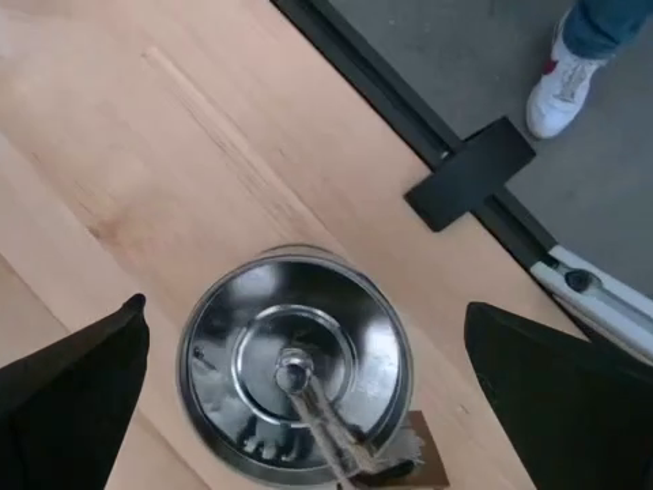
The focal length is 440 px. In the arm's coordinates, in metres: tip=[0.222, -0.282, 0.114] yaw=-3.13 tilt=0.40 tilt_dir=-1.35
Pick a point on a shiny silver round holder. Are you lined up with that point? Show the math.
Shiny silver round holder: at (294, 361)
Going straight down, the gripper lands at: (314, 313)
Offset right in the image: about -0.006 m
Offset up in the image: about -0.015 m
Image right, in the arm's axes = (cos(yaw), sin(yaw)) = (cos(-3.13), sin(-3.13)) = (-1.000, -0.012)
Image up, in the arm's axes = (-sin(yaw), cos(yaw)) = (0.012, -1.000)
Move = offset right * image right + offset up * image up = -0.006 * (-1.000, -0.012) + (-0.015) * (0.012, -1.000) = (0.006, 0.015) m
Target = tip + move = (0.222, -0.282) + (0.006, 0.015) = (0.228, -0.267) m
Length of the move = sqrt(0.006^2 + 0.015^2) = 0.016 m
Lined up (within 0.02 m)? 0.016 < 0.02, so yes
